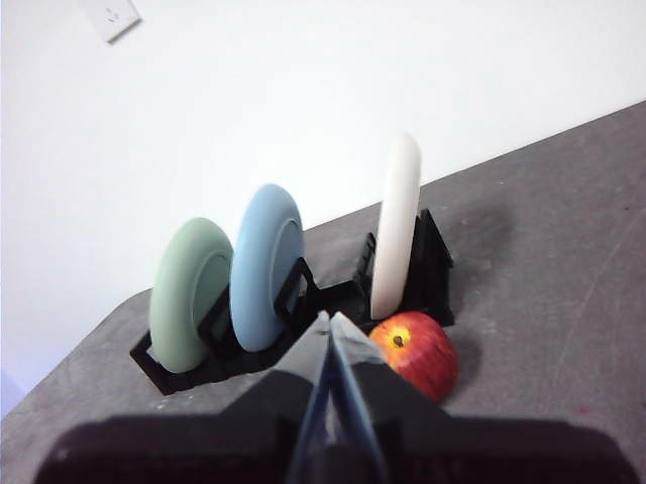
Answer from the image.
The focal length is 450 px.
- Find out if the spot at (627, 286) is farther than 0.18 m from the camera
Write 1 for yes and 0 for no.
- 1
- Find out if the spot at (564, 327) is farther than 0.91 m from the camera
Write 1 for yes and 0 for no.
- 0
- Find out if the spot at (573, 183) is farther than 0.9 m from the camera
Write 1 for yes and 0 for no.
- 0
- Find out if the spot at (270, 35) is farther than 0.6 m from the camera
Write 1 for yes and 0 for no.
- 1
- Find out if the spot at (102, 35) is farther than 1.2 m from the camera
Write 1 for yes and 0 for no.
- 0
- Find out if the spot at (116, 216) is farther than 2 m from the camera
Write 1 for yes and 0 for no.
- 0
